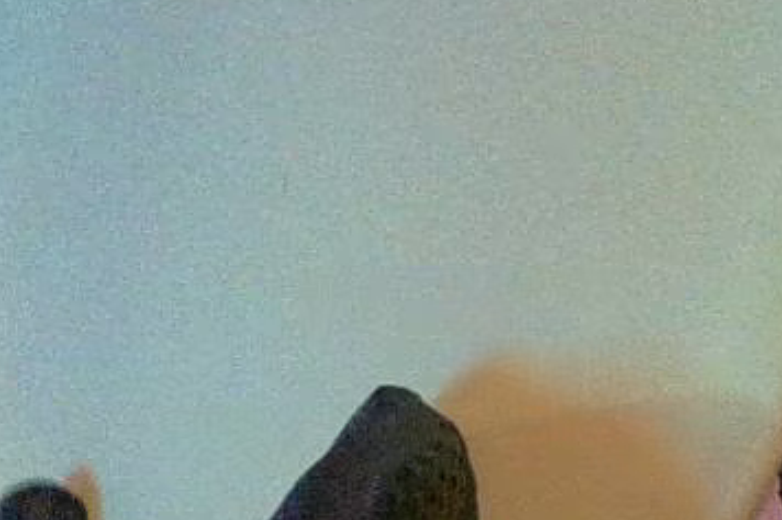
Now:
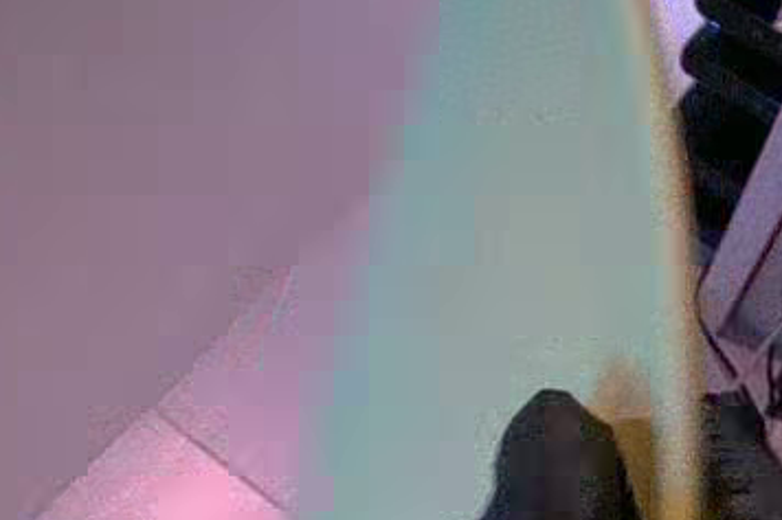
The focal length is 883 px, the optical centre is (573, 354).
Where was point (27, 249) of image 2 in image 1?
out of view
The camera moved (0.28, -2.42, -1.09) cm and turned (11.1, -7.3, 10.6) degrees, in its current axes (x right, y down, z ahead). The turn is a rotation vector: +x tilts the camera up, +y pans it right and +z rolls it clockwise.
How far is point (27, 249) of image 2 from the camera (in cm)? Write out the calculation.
Same point in image 1: out of view, so can't triangulate
Depth by eye ≈ 84.5 cm
